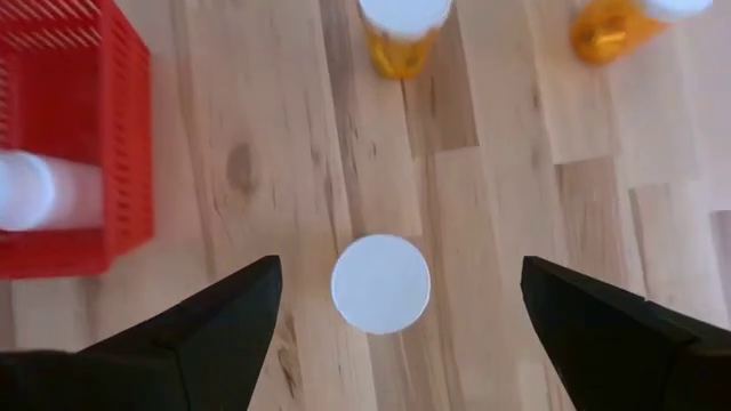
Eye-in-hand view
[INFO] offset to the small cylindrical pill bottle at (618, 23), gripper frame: Right: 12.2 cm, then up: 7.9 cm, then forward: 12.4 cm
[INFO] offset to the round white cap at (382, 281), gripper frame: Left: 0.6 cm, then down: 3.4 cm, then forward: 4.7 cm
